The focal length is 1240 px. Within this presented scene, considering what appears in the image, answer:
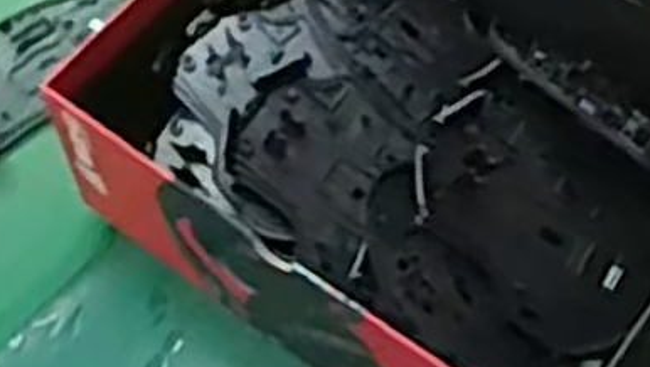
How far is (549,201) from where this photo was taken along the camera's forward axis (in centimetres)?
50.4

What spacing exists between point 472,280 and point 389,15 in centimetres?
13.9

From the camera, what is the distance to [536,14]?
20.71 inches

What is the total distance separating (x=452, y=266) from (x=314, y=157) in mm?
79

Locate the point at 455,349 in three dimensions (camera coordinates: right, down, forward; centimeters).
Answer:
(4.9, 6.2, 46.5)

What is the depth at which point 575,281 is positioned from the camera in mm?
492

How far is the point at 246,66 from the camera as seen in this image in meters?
0.538

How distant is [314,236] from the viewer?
510mm

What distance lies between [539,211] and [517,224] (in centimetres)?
1.2

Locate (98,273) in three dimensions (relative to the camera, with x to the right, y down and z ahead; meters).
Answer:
(-0.098, 0.039, 0.538)

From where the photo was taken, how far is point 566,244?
498 millimetres

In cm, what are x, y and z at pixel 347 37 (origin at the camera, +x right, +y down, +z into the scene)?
(1.0, -6.4, 54.3)

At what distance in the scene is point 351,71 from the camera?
0.536 metres

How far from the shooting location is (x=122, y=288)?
0.534m

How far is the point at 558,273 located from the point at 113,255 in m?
0.192

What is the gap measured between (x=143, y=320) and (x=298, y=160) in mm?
94

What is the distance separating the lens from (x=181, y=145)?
1.766 ft
